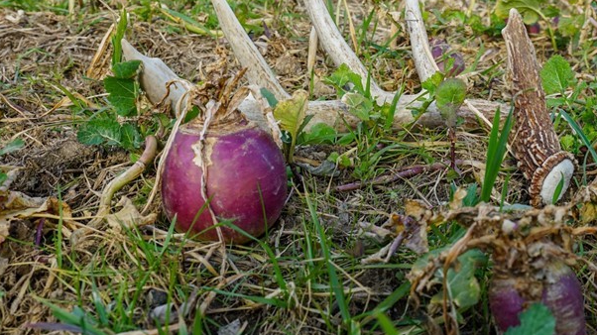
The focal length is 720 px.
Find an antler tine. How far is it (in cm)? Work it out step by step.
Location: (534, 121)
Opposite edges: (512, 10), (550, 203)
Span in the image = √((550 − 512)² + (203 − 10)²) = 197 px
Actual span ≈ 16.0 cm
Depth = focal length × actual span ÷ span in the image = 720 × 16.0 ÷ 197 = 58.5 cm
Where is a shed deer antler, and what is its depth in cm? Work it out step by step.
Location: (407, 107)
Opposite edges: (123, 43), (549, 120)
Span in the image = √((549 − 123)² + (120 − 43)²) = 433 px
Actual span ≈ 39.6 cm
Depth = focal length × actual span ÷ span in the image = 720 × 39.6 ÷ 433 = 65.8 cm
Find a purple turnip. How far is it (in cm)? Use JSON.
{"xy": [554, 299], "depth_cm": 43.8}
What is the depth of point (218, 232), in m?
0.535
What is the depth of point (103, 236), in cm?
54.1
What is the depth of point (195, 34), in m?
0.933
